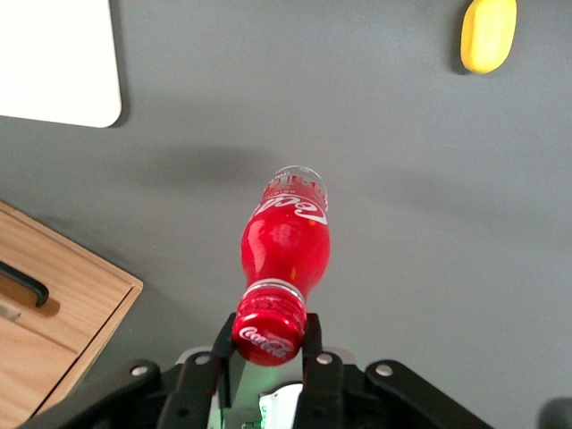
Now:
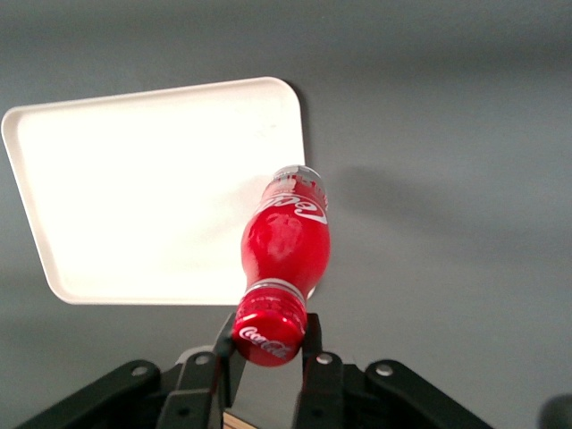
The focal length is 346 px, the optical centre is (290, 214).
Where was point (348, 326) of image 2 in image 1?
[155, 157]
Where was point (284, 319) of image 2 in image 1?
moved
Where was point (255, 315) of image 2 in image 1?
moved
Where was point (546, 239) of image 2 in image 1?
[314, 97]
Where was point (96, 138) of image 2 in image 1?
out of view
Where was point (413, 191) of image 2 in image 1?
[208, 32]
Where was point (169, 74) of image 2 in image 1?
out of view
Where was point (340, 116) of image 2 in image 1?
out of view
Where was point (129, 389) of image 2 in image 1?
on the gripper
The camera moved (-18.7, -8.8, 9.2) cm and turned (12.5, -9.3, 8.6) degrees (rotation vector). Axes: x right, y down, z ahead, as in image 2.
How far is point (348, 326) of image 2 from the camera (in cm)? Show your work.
Match in image 1: (155, 157)
Lens distortion: small
Without the rotation = (155, 157) rotated by (-12.5, 9.3, -8.6) degrees = (216, 249)
Parallax in x = 216 − 348 = -132 px
Pixels from centre = 216 − 290 = -74 px
Depth = (focal length × move right − pixels from centre × move ahead) ÷ parallax = (346 × (-18.7) − (-74) × 9.2) ÷ (-132) = (-6470.2 − (-680.8)) ÷ (-132) = -5789.4 ÷ (-132) = 43.9 cm
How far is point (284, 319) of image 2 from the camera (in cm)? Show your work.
Match in image 1: it moved, so can't triangulate
Estimated depth ≈ 11.9 cm
